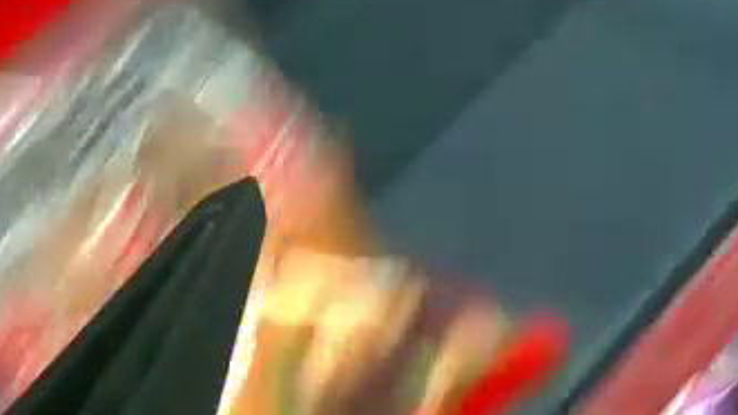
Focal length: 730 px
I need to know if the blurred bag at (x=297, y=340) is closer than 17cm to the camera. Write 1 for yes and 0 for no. 0
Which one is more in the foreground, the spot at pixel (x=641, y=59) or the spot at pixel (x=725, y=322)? the spot at pixel (x=725, y=322)
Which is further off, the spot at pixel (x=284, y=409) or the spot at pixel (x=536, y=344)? the spot at pixel (x=536, y=344)
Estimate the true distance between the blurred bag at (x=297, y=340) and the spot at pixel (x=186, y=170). 6.7cm
